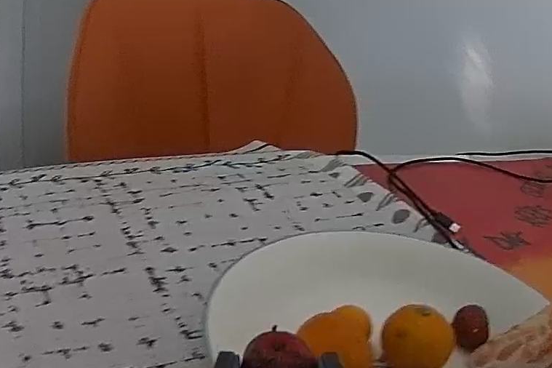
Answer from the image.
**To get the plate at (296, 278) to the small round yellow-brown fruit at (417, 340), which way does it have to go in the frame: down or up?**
Down

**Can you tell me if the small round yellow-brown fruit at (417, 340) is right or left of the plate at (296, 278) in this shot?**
Right

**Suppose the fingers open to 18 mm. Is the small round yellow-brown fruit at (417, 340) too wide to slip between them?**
Yep

